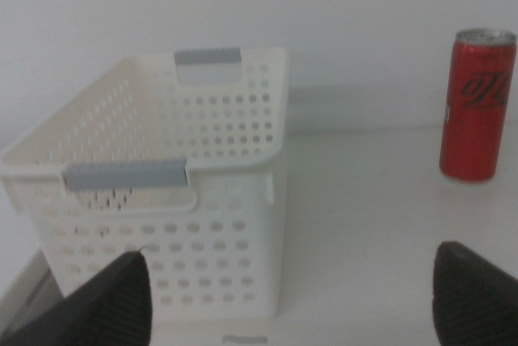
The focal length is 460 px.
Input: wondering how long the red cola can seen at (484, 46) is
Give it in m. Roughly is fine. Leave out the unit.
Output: 0.15
